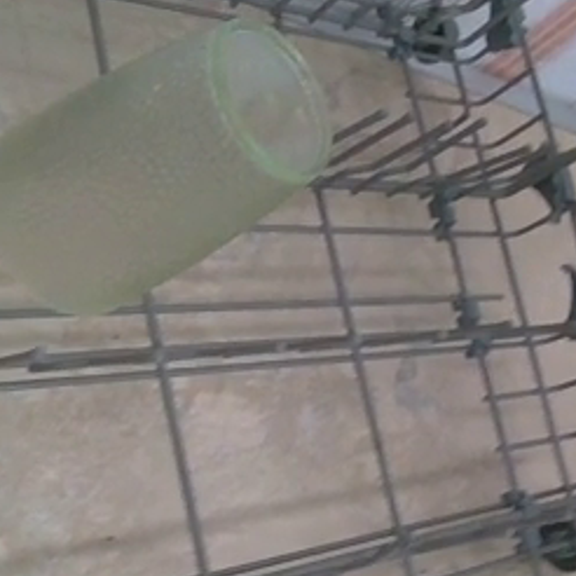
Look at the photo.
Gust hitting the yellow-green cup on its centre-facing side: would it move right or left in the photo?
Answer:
left
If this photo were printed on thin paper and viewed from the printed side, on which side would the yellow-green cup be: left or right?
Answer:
left
